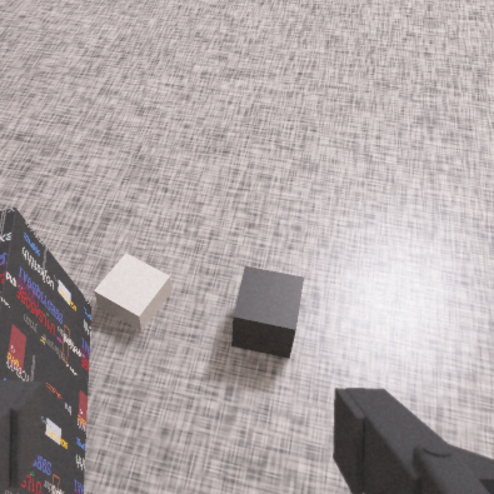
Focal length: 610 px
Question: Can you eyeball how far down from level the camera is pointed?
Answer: 54 degrees.

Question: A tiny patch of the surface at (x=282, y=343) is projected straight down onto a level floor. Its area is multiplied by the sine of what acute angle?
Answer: 0 degrees.

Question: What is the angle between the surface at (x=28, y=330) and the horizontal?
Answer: 76 degrees.

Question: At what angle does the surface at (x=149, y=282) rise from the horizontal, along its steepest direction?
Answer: 0 degrees.

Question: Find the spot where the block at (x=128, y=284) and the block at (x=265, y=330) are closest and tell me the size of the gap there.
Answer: 5.1 centimeters.

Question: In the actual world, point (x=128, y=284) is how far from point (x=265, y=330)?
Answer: 10.1 centimeters.

